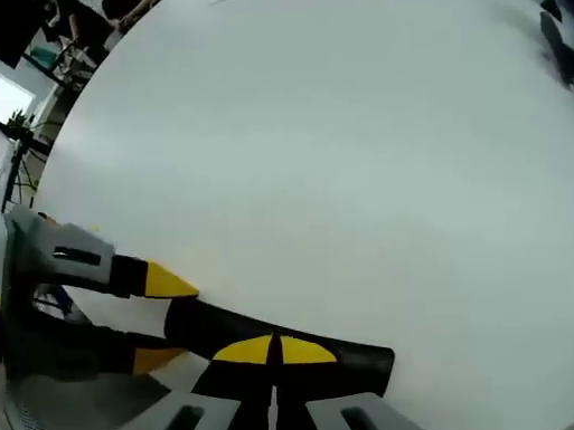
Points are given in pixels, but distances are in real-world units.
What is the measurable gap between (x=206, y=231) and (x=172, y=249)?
37mm

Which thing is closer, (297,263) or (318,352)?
(318,352)

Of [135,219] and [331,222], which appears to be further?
[135,219]

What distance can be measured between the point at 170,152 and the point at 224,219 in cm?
10.3

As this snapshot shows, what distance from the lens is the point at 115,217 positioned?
21.3cm

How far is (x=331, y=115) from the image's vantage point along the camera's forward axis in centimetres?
17.1

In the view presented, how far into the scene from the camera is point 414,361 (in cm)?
11.1

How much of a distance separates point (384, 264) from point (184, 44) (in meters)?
0.41

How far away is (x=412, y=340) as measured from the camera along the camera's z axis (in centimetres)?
11.6

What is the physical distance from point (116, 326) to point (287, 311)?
7.30 inches

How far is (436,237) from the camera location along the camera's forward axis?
129mm

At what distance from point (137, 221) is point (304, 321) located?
18.2 cm

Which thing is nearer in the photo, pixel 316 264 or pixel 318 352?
pixel 318 352

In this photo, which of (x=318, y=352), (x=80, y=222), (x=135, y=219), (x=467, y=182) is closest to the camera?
(x=318, y=352)

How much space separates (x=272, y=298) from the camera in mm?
147

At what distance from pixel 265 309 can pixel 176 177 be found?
0.464 ft

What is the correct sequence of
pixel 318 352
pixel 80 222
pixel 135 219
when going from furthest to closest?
pixel 80 222, pixel 135 219, pixel 318 352

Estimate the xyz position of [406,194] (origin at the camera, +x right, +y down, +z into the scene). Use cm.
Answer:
(7.9, -1.4, 14.1)

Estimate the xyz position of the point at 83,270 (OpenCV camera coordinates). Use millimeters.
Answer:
(-113, 30, 92)

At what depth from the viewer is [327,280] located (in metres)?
0.14

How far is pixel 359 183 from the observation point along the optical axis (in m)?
0.15

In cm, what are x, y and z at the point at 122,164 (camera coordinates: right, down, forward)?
(-20.0, -6.4, 23.4)

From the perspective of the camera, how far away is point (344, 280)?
0.455ft
